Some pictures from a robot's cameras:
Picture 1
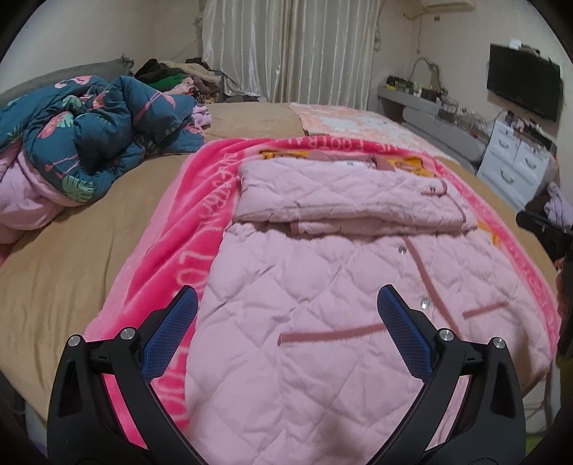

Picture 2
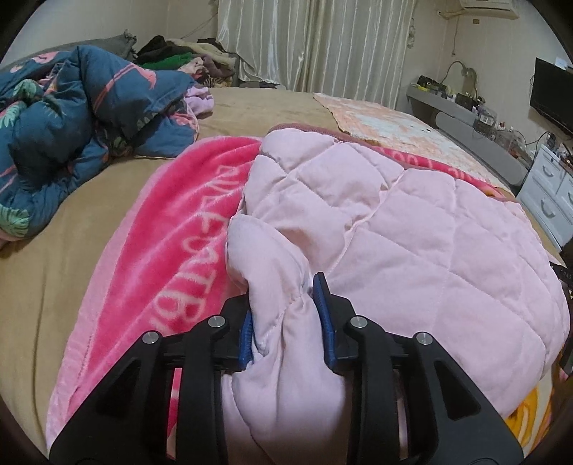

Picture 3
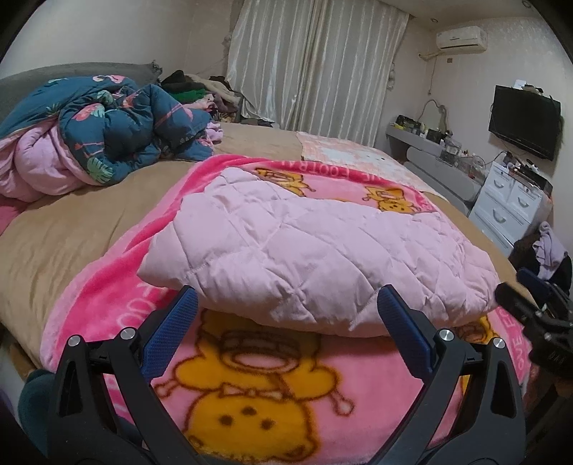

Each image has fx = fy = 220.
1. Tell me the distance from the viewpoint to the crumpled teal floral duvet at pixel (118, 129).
About 53.8 centimetres.
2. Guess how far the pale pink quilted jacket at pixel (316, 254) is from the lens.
Roughly 24.2 centimetres from the viewpoint.
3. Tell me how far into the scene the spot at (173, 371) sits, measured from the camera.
About 19.3 centimetres.
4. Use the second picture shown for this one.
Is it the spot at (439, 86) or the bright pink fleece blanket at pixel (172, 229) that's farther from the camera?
the spot at (439, 86)
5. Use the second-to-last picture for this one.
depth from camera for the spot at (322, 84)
The camera is 201.6 centimetres from the spot at (322, 84).
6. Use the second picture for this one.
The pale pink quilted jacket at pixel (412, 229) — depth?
Looks like 14.2 centimetres.
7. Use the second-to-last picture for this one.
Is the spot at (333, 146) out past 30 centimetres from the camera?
Nope
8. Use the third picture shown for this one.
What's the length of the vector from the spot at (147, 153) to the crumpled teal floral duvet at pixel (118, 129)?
Looks like 16.7 centimetres.
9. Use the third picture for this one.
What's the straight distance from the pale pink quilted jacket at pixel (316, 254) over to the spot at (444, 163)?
Best guess: 205.6 centimetres.
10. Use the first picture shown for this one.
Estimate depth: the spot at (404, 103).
Close to 192.0 centimetres.
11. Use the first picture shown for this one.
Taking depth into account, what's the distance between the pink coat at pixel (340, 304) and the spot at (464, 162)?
Straight line: 180.1 centimetres.
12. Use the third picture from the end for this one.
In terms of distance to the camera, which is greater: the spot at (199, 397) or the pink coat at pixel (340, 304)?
The pink coat at pixel (340, 304) sits farther back.
